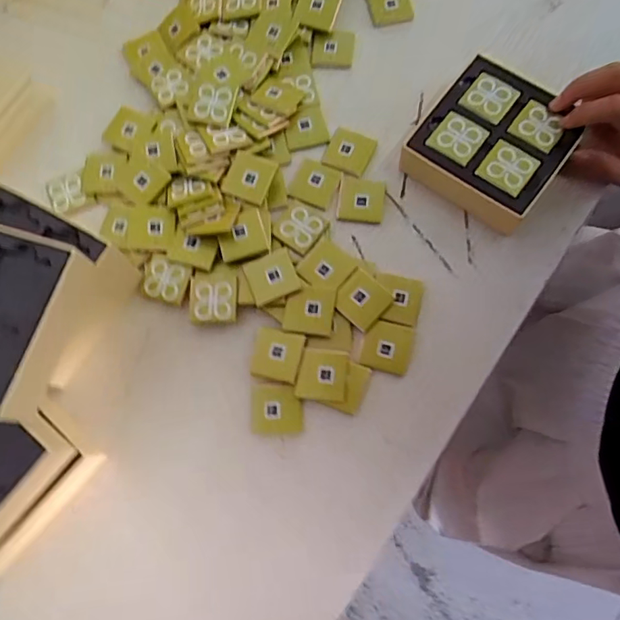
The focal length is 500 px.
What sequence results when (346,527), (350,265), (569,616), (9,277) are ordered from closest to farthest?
(9,277)
(346,527)
(350,265)
(569,616)

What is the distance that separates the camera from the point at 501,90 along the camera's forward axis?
15.51 inches

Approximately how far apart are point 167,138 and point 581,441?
1.469ft

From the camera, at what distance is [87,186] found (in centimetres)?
42.5

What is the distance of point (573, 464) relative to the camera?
455mm

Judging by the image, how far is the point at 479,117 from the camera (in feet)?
1.28

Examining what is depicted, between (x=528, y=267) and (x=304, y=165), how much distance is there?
19.4 centimetres

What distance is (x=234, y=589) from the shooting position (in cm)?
34.1

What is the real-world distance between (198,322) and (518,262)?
0.814 ft

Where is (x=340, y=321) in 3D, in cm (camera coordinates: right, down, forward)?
(2.2, 0.8, 37.8)

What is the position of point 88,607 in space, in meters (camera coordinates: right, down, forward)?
(-0.152, 0.204, 0.346)

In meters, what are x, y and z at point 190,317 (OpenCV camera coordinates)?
(-0.090, 0.005, 0.382)

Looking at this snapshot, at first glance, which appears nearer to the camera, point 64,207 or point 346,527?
point 346,527

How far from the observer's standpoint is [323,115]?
0.43 meters

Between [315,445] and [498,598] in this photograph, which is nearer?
[315,445]

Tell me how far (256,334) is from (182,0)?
13.20 inches

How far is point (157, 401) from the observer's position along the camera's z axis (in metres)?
0.37

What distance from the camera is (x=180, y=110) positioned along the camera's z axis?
42.7 cm

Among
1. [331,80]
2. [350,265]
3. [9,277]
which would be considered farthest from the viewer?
[331,80]

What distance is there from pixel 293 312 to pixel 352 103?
0.636 feet

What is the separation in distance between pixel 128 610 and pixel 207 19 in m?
0.48

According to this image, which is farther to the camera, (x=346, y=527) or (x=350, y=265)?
(x=350, y=265)

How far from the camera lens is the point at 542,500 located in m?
0.47
